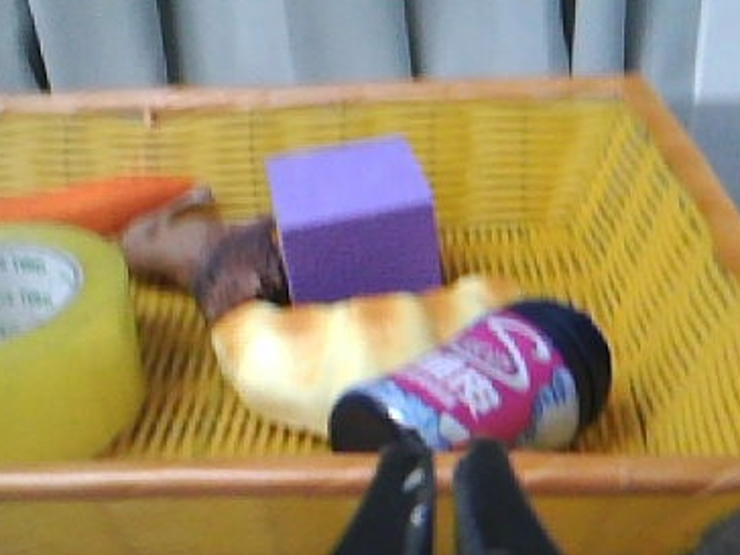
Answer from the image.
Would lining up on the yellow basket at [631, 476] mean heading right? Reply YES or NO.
YES
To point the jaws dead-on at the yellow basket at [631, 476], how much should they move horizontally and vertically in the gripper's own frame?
4.3 centimeters to the right; 5.2 centimeters down
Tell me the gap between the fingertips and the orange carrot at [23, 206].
36.2 centimeters
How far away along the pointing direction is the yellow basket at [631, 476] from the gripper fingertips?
8.4 centimeters
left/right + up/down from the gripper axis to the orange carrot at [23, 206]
17.3 centimeters to the left; 6.6 centimeters down
